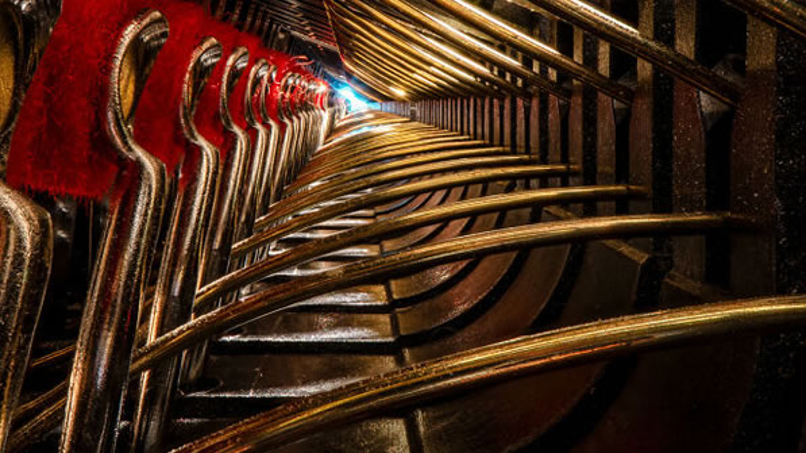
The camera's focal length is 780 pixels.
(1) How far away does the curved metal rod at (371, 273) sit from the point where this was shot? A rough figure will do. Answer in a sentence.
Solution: It's about 4 centimeters away.
